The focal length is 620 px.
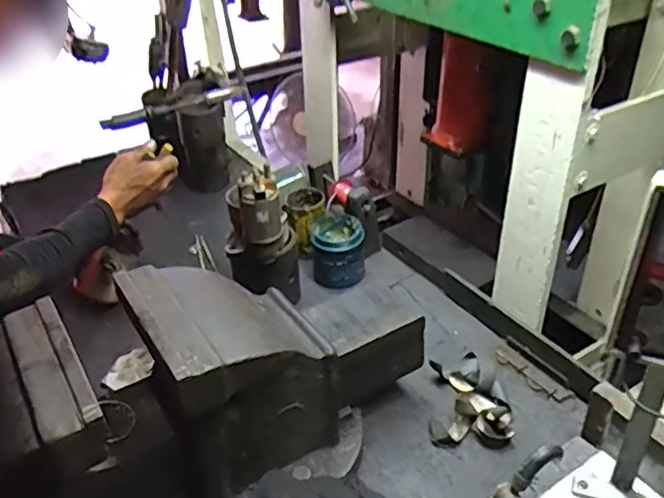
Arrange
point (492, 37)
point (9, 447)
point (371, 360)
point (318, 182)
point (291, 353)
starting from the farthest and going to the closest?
point (318, 182) → point (492, 37) → point (371, 360) → point (291, 353) → point (9, 447)

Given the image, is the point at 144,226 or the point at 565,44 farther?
the point at 144,226

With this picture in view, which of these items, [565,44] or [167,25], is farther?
[167,25]

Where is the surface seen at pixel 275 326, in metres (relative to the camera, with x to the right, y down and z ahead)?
(-0.063, 0.087, 0.694)

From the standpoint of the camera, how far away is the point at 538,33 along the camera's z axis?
90.2 cm

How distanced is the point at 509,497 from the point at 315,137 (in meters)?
1.304

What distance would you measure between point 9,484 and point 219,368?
0.662 ft

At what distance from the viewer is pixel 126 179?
3.075 ft

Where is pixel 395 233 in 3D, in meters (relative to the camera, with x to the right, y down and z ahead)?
(0.160, -0.039, 1.554)

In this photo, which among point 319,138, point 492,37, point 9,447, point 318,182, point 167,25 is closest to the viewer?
point 9,447

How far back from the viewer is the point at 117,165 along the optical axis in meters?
0.958

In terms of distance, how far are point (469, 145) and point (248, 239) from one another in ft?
1.893

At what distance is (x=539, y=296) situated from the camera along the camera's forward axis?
1.060 metres

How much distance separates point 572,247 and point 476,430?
0.714 m

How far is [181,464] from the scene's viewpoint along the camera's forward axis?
0.667 metres

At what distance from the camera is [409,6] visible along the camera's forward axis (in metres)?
1.116

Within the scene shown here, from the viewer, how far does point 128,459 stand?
63.3 cm

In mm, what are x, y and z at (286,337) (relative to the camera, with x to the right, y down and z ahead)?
(-50, 98, 685)

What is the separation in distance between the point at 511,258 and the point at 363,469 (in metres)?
0.484

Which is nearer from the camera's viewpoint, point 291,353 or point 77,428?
point 77,428

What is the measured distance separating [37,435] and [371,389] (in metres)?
0.441

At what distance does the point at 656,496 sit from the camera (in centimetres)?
70.1

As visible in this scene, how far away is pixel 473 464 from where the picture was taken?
805mm
